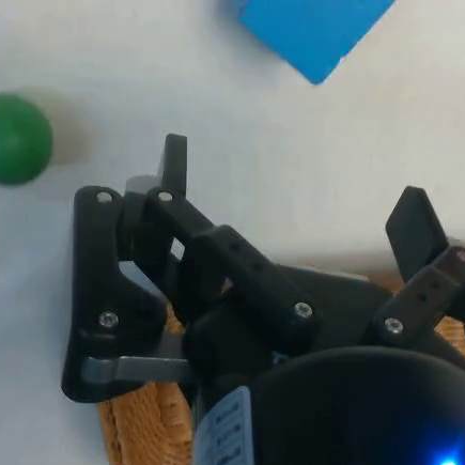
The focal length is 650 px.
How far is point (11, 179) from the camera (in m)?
0.316
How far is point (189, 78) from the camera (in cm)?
33.3
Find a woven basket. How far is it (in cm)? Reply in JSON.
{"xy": [145, 422], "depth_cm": 43.5}
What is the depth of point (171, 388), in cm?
44.8
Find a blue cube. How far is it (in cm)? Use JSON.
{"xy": [312, 32], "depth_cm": 26.9}
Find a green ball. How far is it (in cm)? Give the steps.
Pixel: (9, 133)
Endpoints: (8, 93), (8, 184)
Size in pixels = 184 - 93 = 91 px
Physical size ~ 4.3 cm
Distance from the camera = focal length * physical size / size in pixels = 650 * 4.3 / 91 = 30.7 cm
